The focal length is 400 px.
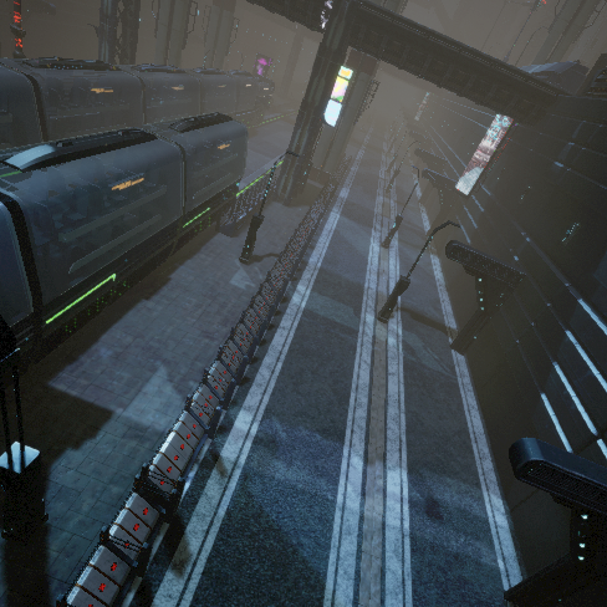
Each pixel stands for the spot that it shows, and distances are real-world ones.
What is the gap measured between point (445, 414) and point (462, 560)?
5998 millimetres

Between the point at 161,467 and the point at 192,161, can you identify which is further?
the point at 192,161

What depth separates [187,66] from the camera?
217ft

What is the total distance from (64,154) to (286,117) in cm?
6456

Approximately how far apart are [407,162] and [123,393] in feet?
220

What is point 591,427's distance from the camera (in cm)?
1097

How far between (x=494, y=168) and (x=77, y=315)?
28351 mm

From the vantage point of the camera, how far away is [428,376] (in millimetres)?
17675

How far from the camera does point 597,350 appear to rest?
1204 centimetres

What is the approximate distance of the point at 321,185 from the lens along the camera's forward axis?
3749 cm

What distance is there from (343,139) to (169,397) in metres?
30.1

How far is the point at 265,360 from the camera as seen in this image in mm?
14655

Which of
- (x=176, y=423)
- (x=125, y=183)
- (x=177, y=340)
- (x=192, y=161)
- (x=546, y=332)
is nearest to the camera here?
(x=176, y=423)

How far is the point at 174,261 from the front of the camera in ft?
63.7

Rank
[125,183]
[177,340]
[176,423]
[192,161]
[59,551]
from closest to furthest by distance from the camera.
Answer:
[59,551]
[176,423]
[125,183]
[177,340]
[192,161]

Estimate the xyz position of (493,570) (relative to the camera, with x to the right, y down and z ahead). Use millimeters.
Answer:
(5333, 7525, 10640)

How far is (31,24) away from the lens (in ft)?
119

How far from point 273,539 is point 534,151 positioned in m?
24.3

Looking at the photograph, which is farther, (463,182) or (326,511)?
(463,182)

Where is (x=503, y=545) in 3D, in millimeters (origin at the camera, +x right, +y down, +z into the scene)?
(6008, 7310, 11463)

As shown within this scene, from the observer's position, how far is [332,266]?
77.8 ft

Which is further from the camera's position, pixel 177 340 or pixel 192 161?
pixel 192 161

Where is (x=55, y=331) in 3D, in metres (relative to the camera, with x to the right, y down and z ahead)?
(-6.95, 0.82, 10.99)
